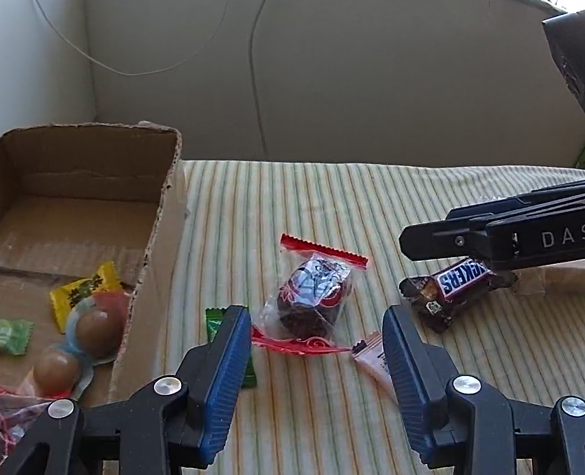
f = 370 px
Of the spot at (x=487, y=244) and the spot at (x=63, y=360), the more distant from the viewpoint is the spot at (x=63, y=360).
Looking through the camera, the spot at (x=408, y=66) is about 0.581 m away.
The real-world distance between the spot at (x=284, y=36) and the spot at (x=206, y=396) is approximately 0.575 m.
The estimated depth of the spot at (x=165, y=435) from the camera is 0.064 m.
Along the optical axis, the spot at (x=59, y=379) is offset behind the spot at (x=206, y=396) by 0.071 m.
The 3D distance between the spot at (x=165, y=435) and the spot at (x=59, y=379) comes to 0.126 m.
